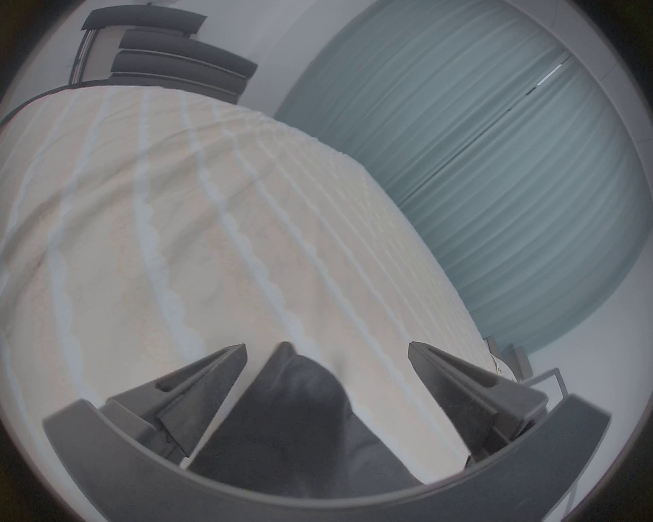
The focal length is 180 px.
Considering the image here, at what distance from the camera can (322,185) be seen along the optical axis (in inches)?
14.53

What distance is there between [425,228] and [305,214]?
3.915 ft

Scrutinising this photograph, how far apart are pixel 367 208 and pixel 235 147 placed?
371 millimetres

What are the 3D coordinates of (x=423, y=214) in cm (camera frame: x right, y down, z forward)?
(70.8, -33.1, 114.8)

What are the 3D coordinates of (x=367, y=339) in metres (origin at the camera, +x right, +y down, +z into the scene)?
(0.049, 0.092, 0.193)

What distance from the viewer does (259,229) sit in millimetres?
178

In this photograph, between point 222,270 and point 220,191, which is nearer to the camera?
point 222,270

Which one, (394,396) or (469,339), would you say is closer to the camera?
(394,396)

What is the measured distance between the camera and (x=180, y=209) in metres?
0.13

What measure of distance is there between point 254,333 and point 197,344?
0.135 feet

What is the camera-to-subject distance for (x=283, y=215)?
219 millimetres

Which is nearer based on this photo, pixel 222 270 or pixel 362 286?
pixel 222 270

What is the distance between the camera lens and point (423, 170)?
41.59 inches

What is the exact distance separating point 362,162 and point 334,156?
0.76 m

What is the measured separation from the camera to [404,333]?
9.94 inches

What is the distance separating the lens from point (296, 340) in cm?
13.8

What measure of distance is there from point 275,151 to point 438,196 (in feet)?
3.86

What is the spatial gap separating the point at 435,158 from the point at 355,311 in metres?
1.31

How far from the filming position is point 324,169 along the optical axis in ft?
1.48

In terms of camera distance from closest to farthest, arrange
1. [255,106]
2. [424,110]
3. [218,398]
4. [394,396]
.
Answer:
[218,398] < [394,396] < [424,110] < [255,106]

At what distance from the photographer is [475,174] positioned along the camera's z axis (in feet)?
2.87

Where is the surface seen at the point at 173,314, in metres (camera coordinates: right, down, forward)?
(-0.097, 0.035, 0.089)

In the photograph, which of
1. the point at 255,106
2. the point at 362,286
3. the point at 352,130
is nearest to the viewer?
the point at 362,286
